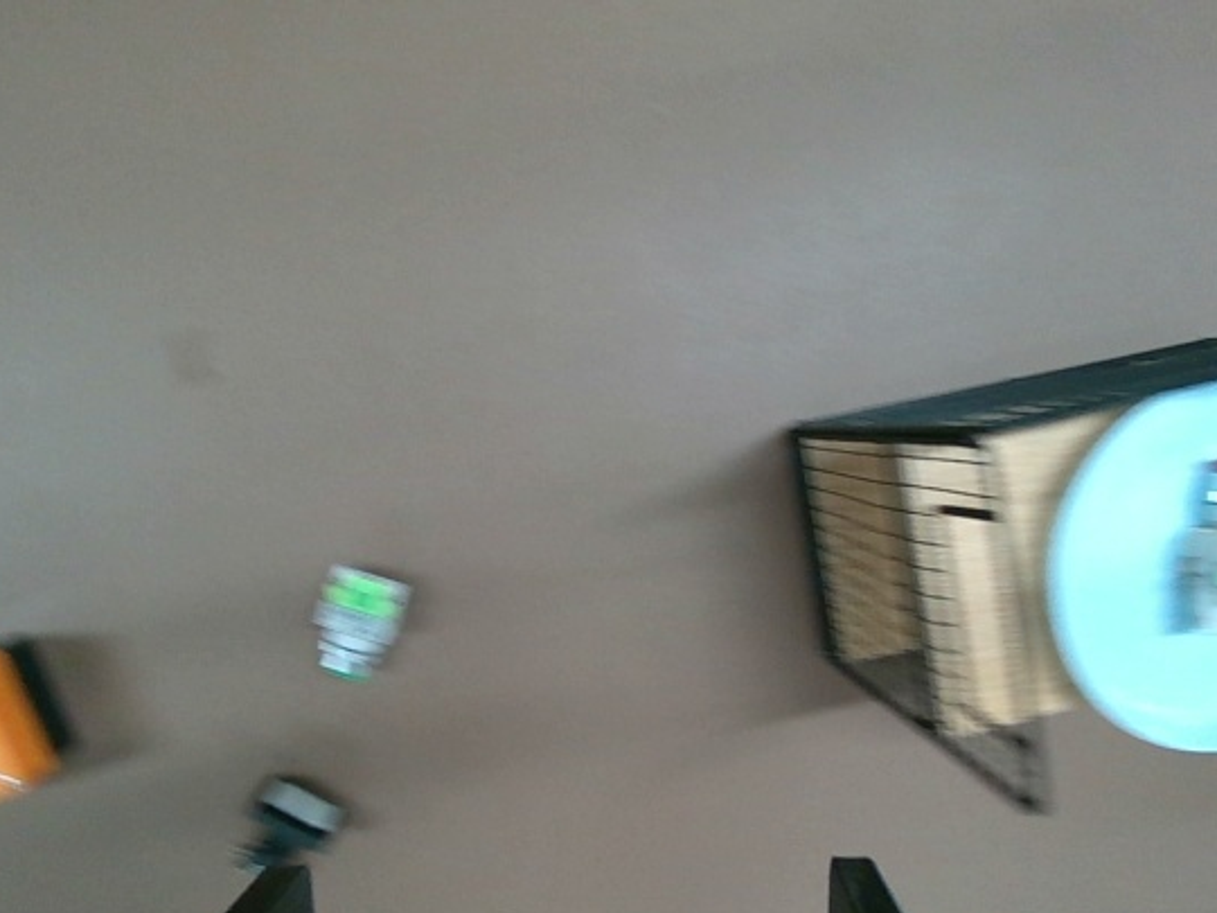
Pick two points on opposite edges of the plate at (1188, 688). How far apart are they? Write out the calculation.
Real size ≈ 17.6 cm
Opposite edges: (1195, 388), (1195, 749)
Apparent size = 749 − 388 = 361 px
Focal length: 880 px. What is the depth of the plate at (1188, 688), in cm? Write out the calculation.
Distance from the camera = focal length × real size / apparent size = 880 × 17.6 / 361 = 42.9 cm
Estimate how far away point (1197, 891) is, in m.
0.65
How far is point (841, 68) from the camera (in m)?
0.53
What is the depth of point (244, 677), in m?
0.54
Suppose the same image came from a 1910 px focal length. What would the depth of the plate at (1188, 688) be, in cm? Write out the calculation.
Distance from the camera = focal length × real size / apparent size = 1910 × 17.6 / 361 = 93.1 cm
